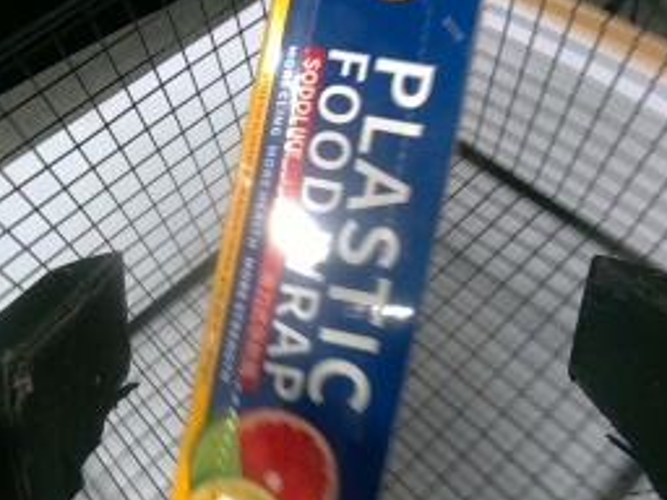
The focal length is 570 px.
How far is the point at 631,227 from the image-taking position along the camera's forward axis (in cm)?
28.3

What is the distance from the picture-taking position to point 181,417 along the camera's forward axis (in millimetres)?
254

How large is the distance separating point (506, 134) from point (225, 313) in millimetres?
219

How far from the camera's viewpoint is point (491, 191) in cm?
30.8

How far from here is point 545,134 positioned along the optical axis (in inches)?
11.26

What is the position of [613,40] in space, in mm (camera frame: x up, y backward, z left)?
(84, -235, -111)

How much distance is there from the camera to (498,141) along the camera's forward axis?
0.311m

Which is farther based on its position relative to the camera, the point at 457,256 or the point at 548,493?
the point at 457,256

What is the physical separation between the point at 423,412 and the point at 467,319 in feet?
0.166

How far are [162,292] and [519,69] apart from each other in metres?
0.205

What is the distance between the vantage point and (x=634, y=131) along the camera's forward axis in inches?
9.79

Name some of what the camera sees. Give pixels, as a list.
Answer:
- plastic food wrap box (334,261)

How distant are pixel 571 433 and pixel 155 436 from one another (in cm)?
18.1

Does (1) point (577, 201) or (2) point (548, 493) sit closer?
(2) point (548, 493)

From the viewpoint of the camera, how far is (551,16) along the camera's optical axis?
0.813 ft

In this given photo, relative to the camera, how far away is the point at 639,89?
23.7cm

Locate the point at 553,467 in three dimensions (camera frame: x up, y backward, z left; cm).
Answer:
(-8.9, -23.7, -9.0)
